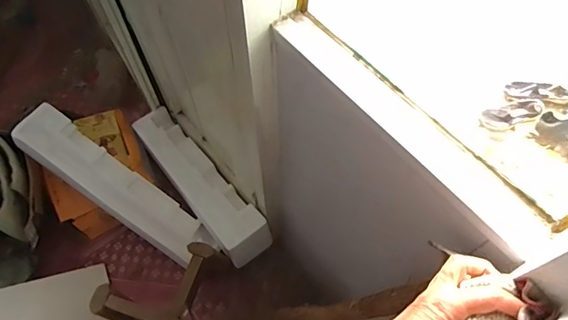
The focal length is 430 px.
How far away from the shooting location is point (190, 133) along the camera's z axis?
53.61 inches

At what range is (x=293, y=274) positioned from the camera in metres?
1.224

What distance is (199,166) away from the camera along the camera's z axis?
130.4cm

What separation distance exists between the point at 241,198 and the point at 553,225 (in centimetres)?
86.2

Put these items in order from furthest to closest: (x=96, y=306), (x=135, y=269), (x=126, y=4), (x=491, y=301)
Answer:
(x=135, y=269), (x=126, y=4), (x=96, y=306), (x=491, y=301)

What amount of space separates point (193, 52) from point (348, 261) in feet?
2.317

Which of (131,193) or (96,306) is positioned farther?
(131,193)

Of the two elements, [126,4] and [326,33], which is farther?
[126,4]

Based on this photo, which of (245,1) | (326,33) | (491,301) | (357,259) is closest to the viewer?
(491,301)

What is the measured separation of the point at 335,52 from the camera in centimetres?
54.7

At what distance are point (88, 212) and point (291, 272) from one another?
2.125 ft

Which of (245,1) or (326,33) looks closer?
(245,1)

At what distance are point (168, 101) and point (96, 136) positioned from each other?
0.262m

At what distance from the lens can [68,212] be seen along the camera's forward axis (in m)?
1.283

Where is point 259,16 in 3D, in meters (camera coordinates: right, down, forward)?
(-0.032, -0.185, 0.550)

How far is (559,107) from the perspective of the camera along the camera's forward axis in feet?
5.258

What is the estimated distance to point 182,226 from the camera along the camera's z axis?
4.009 ft

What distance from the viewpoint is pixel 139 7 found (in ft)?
3.278

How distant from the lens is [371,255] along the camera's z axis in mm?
1158

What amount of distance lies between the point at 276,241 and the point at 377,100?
77.8 centimetres

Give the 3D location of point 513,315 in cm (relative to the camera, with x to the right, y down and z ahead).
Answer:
(19.3, 13.1, 35.7)

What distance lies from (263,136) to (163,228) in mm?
604

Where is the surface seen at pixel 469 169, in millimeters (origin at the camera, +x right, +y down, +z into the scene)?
(207, 10, 477)
